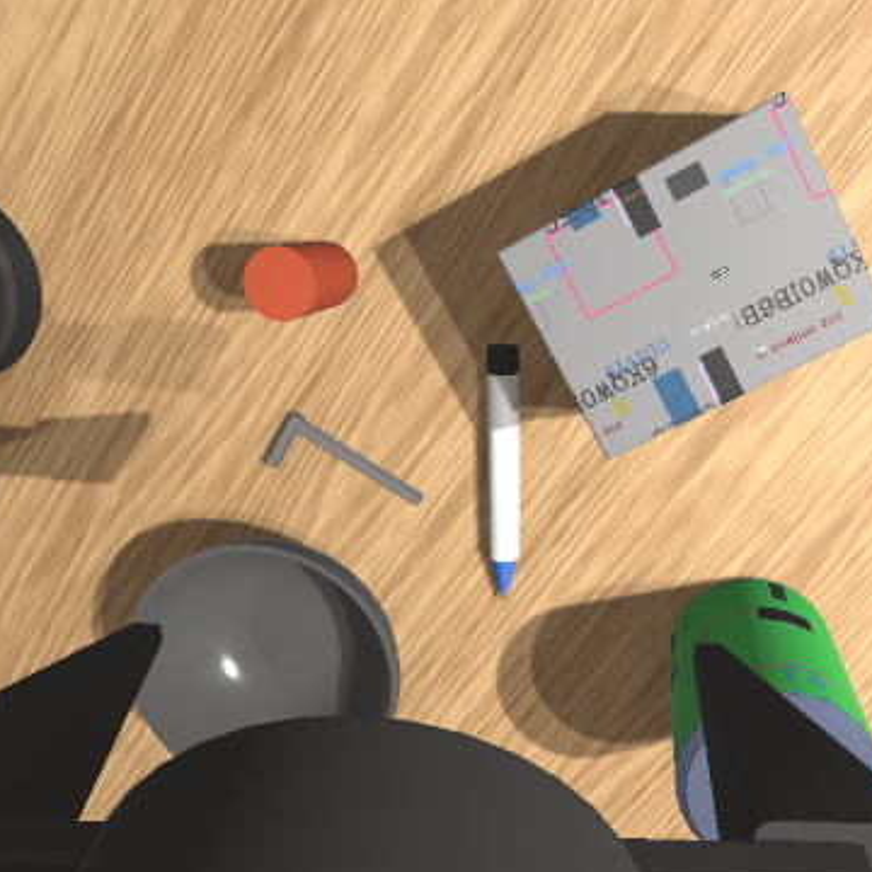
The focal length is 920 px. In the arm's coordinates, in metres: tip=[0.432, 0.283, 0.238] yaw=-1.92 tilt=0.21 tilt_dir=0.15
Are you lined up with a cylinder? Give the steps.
Cylinder: pixel (299, 279)
Where the gripper would land: (567, 366)
Error right in the picture ≈ -0.099 m
Error up in the picture ≈ 0.037 m
Picture right, in the arm's axes = (cos(yaw), sin(yaw)) = (cos(-1.92), sin(-1.92)) = (-0.342, -0.940)
Picture up, in the arm's axes = (-sin(yaw), cos(yaw)) = (0.940, -0.342)
Move = error right × picture right + error up × picture up = -0.099 × (-0.342, -0.940) + 0.037 × (0.940, -0.342) = (0.069, 0.080) m
Target = tip + move = (0.432, 0.283) + (0.069, 0.080) = (0.501, 0.363) m
Distance to move = √(0.069² + 0.080²) = 0.106 m
Lined up (within 0.02 m)? 0.106 ≥ 0.02, so no
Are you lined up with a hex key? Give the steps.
Hex key: pixel (340, 451)
Where the gripper would land: (567, 366)
Error right in the picture ≈ -0.100 m
Error up in the picture ≈ -0.043 m
Picture right, in the arm's axes = (cos(yaw), sin(yaw)) = (cos(-1.92), sin(-1.92)) = (-0.342, -0.940)
Picture up, in the arm's axes = (-sin(yaw), cos(yaw)) = (0.940, -0.342)
Move = error right × picture right + error up × picture up = -0.100 × (-0.342, -0.940) + (-0.043) × (0.940, -0.342) = (-0.006, 0.109) m
Target = tip + move = (0.432, 0.283) + (-0.006, 0.109) = (0.426, 0.392) m
Distance to move = √((-0.006)² + 0.109²) = 0.109 m
Lined up (within 0.02 m)? 0.109 ≥ 0.02, so no
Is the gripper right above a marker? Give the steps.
Marker: pixel (502, 461)
Where the gripper would land: (567, 366)
Error right in the picture ≈ -0.026 m
Error up in the picture ≈ -0.040 m
Picture right, in the arm's axes = (cos(yaw), sin(yaw)) = (cos(-1.92), sin(-1.92)) = (-0.342, -0.940)
Picture up, in the arm's axes = (-sin(yaw), cos(yaw)) = (0.940, -0.342)
Move = error right × picture right + error up × picture up = -0.026 × (-0.342, -0.940) + (-0.040) × (0.940, -0.342) = (-0.029, 0.038) m
Target = tip + move = (0.432, 0.283) + (-0.029, 0.038) = (0.403, 0.321) m
Distance to move = √((-0.029)² + 0.038²) = 0.048 m
Lined up (within 0.02 m)? 0.048 ≥ 0.02, so no
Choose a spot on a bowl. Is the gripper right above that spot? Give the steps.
Bowl: pixel (262, 643)
Where the gripper would land: (567, 366)
Error right in the picture ≈ -0.143 m
Error up in the picture ≈ -0.143 m
Picture right, in the arm's axes = (cos(yaw), sin(yaw)) = (cos(-1.92), sin(-1.92)) = (-0.342, -0.940)
Picture up, in the arm's axes = (-sin(yaw), cos(yaw)) = (0.940, -0.342)
Move = error right × picture right + error up × picture up = -0.143 × (-0.342, -0.940) + (-0.143) × (0.940, -0.342) = (-0.086, 0.183) m
Target = tip + move = (0.432, 0.283) + (-0.086, 0.183) = (0.346, 0.466) m
Distance to move = √((-0.086)² + 0.183²) = 0.202 m
Lined up (within 0.02 m)? 0.202 ≥ 0.02, so no
